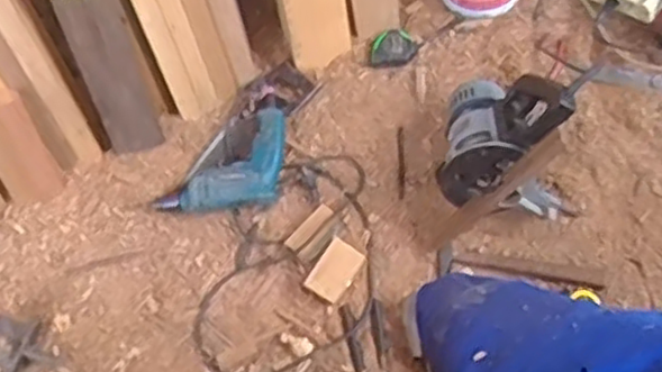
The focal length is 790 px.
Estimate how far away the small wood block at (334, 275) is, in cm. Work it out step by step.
Opposite edges: (352, 246), (317, 297)
Actual span ≈ 10.2 cm
Apparent span = √((352 - 317)² + (297 - 246)²) = 62 px
Depth = focal length × actual span / apparent span = 790 × 10.2 / 62 = 130.0 cm
